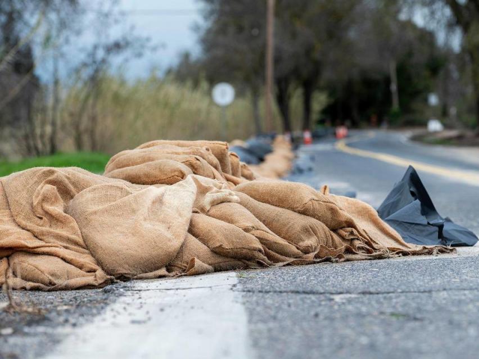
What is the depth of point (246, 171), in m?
6.906
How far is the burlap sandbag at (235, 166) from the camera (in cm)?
662.9
